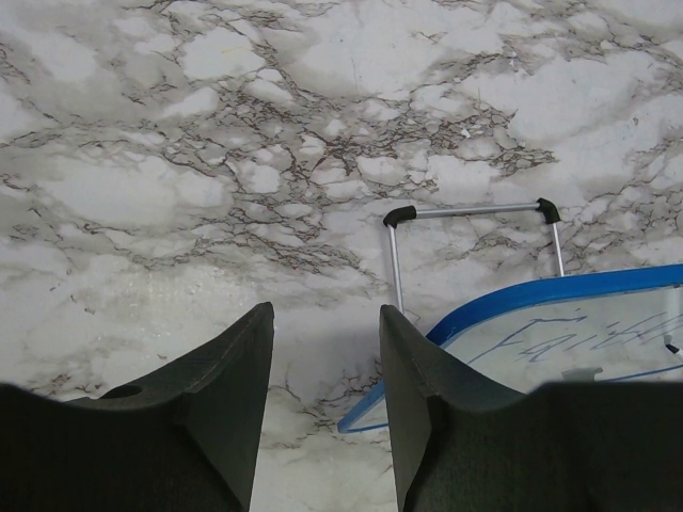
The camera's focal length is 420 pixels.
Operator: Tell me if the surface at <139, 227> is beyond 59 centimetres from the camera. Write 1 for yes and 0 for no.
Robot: 0
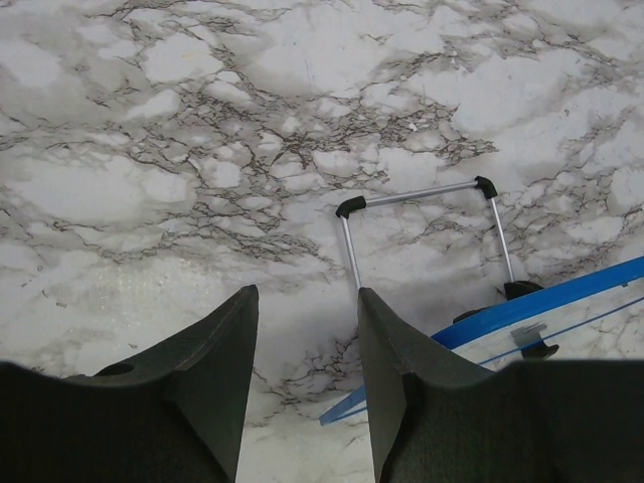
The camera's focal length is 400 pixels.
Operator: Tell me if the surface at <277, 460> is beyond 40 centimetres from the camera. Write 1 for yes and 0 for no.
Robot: 0
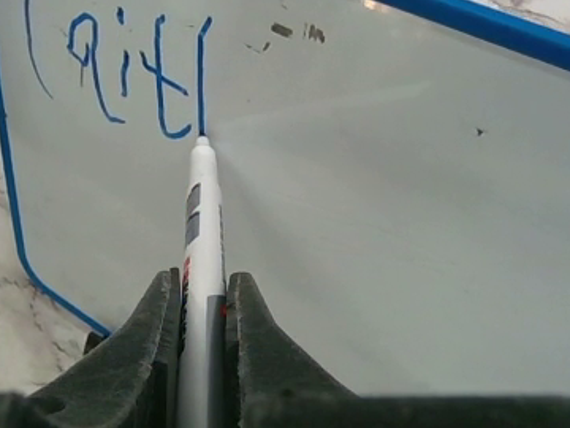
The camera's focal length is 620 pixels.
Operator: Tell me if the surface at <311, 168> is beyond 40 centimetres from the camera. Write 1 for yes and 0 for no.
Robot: 0
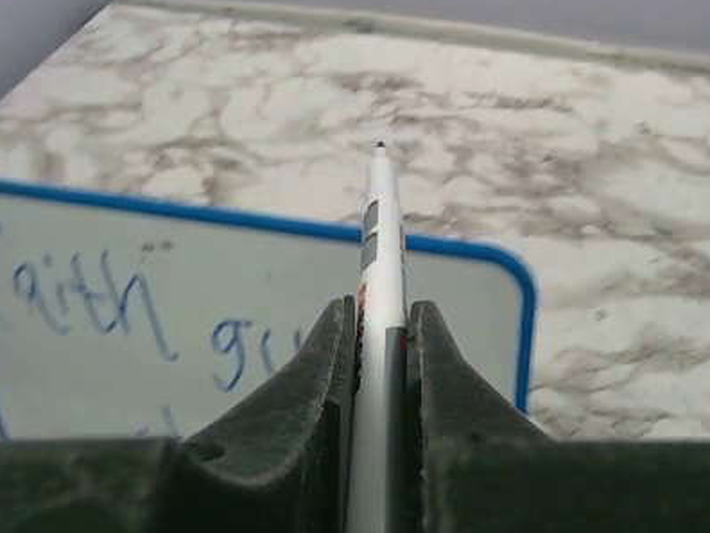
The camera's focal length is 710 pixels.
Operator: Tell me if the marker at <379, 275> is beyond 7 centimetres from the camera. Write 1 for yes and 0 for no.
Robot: 1
